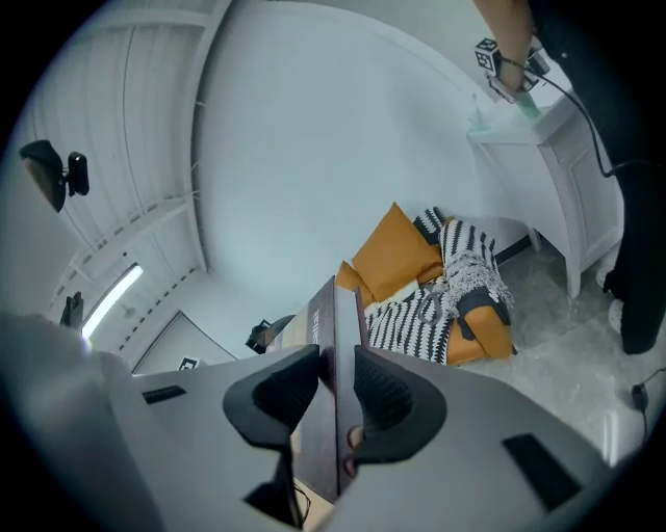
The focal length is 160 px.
Input: Distance, pixel (343, 327) to pixel (204, 192) (m)?
Output: 2.40 metres
Input: Distance, pixel (238, 187) to pixel (200, 330) (m)?
Output: 3.10 metres
Input: Distance, pixel (201, 311) to pixel (279, 266) (m)?
Output: 2.46 metres
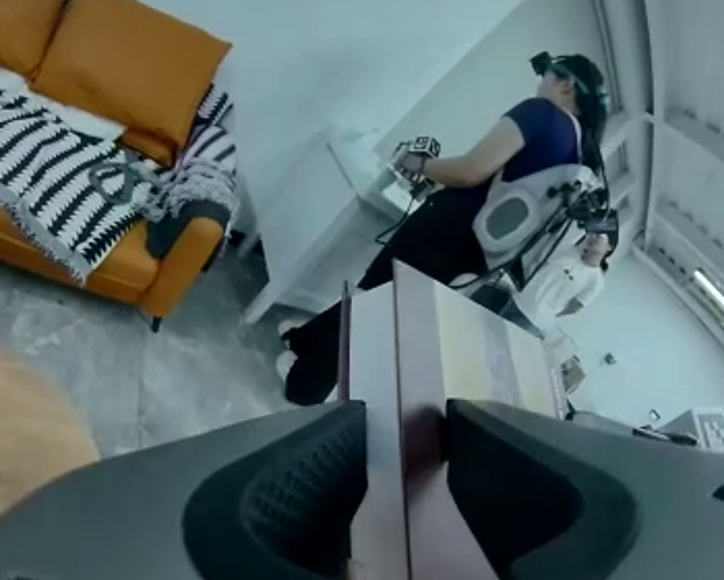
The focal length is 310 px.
Input: Distance, pixel (629, 73) to pixel (600, 110) (m)?
Output: 1.83 metres
Input: Distance, pixel (679, 375) to pixel (580, 5) (m)?
Output: 5.16 metres
Input: Distance, pixel (547, 201) to pixel (447, 206) (m)?
Output: 0.29 metres
